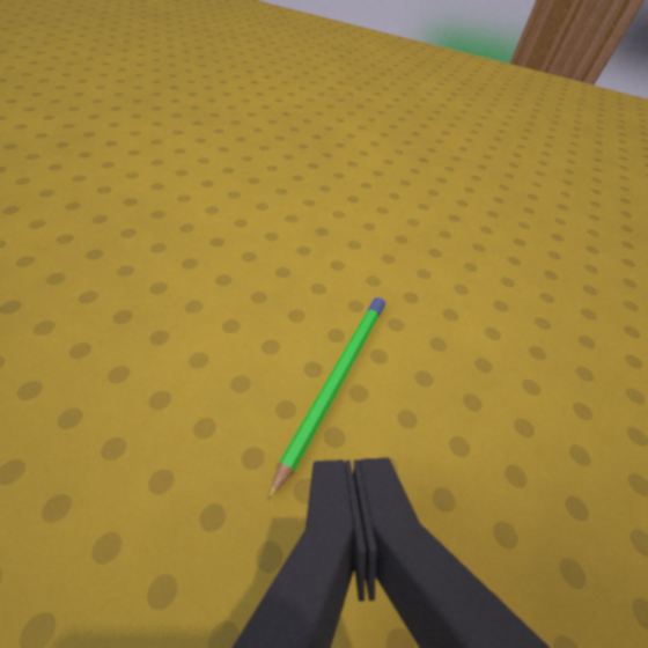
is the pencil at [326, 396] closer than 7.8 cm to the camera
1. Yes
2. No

2

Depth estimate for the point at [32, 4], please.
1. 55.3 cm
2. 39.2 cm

1

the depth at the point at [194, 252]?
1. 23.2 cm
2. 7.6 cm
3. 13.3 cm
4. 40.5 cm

1

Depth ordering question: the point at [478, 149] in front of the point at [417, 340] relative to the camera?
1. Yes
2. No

2

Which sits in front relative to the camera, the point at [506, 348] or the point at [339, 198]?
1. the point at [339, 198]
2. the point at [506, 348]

2

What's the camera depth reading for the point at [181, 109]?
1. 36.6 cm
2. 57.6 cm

1

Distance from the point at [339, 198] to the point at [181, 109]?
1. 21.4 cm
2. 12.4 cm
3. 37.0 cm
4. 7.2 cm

1

